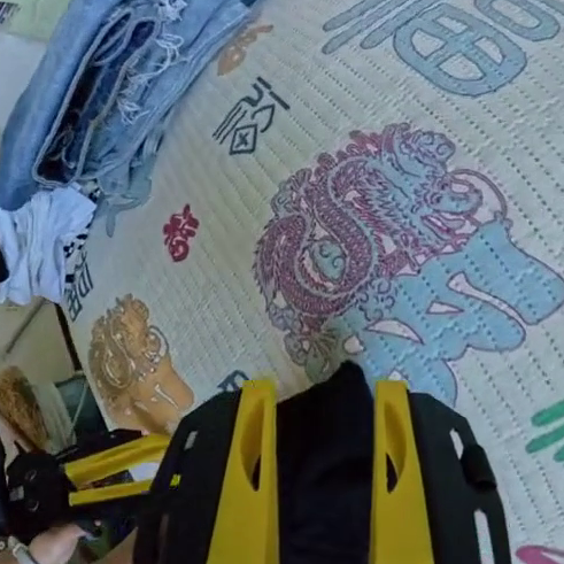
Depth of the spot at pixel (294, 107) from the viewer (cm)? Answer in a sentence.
I'd say 25.5 cm.

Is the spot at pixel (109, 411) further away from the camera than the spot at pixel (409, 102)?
Yes

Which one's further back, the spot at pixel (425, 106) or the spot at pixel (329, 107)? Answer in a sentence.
That would be the spot at pixel (329, 107).

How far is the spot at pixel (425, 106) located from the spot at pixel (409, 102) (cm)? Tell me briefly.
Around 1.2 cm, point to point.

